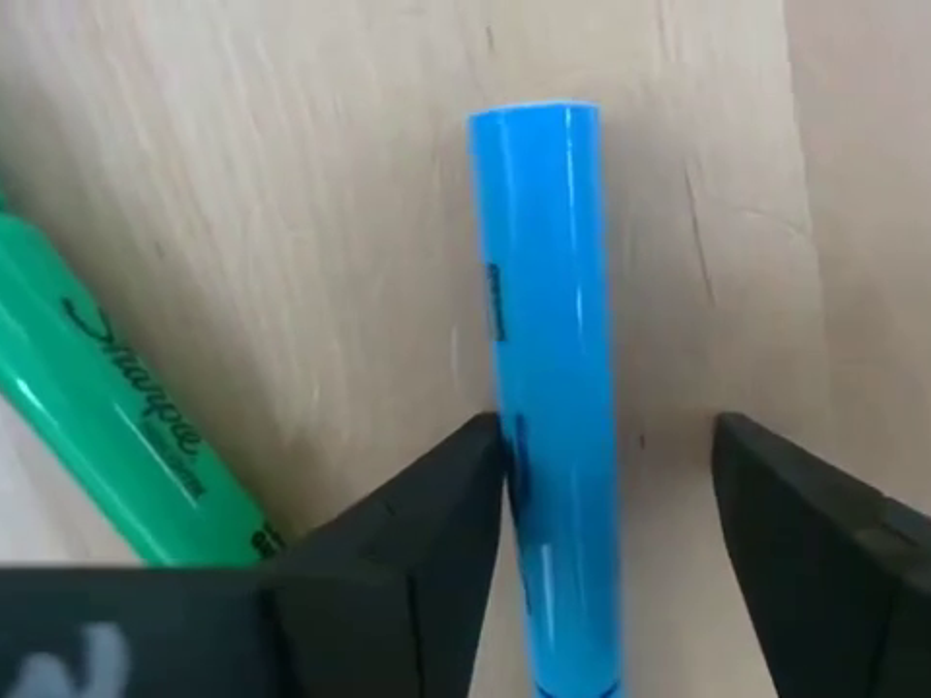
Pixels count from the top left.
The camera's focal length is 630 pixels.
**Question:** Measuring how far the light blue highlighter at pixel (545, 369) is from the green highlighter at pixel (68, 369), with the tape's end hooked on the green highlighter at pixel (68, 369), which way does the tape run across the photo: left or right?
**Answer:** Right.

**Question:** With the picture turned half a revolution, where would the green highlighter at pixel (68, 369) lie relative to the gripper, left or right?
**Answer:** Right.

